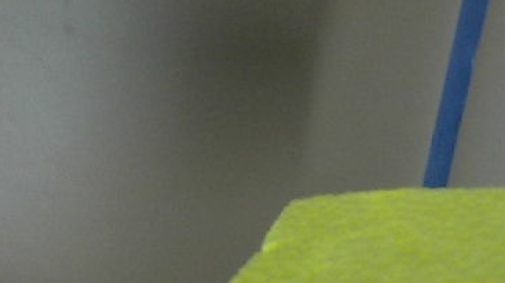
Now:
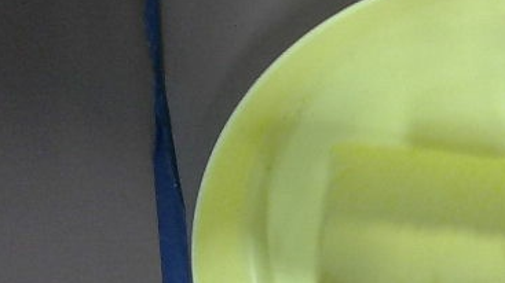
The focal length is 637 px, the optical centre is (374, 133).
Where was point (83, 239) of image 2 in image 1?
out of view
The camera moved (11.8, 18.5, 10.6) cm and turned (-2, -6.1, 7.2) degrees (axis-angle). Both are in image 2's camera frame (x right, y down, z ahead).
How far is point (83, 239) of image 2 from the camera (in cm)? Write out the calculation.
Match in image 1: out of view, so can't triangulate
Estimated depth ≈ 22.6 cm
